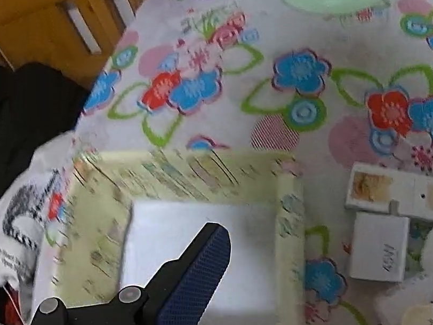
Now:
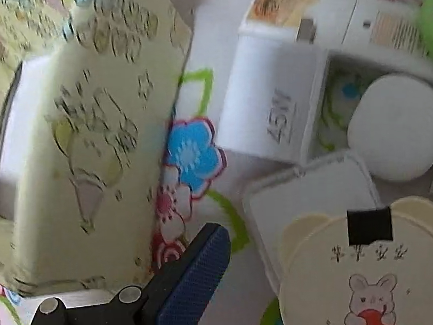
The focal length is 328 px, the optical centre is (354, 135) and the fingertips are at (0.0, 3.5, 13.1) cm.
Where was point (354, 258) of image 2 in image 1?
out of view
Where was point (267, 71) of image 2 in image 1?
[377, 233]
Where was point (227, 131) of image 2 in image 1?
[357, 268]
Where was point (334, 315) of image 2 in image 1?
out of view
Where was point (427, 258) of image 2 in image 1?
out of view
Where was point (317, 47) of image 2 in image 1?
[401, 216]
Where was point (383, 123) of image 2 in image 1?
out of view
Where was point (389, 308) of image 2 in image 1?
out of view
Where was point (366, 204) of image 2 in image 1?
out of view
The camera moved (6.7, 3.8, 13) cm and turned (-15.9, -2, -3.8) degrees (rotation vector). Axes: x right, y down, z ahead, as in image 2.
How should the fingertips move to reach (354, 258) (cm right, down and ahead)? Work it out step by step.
In image 1: out of view, so can't triangulate
Depth ~ 12.2 cm
Right of the camera ~ 0.0 cm
Down from the camera ~ 4.8 cm
Offset = (right, down, depth) - fingertips = (0.0, 4.8, 12.2) - (0.0, 3.5, 13.1) = (0.0, 1.3, -0.9) cm
Between the fingers? maybe
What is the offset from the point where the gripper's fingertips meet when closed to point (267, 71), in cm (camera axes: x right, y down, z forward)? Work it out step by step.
In image 1: (377, 233)
Lens distortion: small
Corrected for the turn = (377, 233) rotated by (15.9, 2, 3.8) degrees = (384, 141)
Shift in x = 384 - 267 = 117 px
Pixels from centre = 384 - 354 = 30 px
Depth = (focal length * move right - pixels from centre * move ahead) / shift = (328 * 6.7 - 30 * 13) / 117 = (2197.6 - 390) / 117 = 1807.6 / 117 = 15.4 cm
Right of the camera ~ -4.3 cm
Down from the camera ~ -3.1 cm
Offset = (right, down, depth) - fingertips = (-4.3, -3.1, 15.4) - (0.0, 3.5, 13.1) = (-4.3, -6.6, 2.3) cm
Between the fingers? no
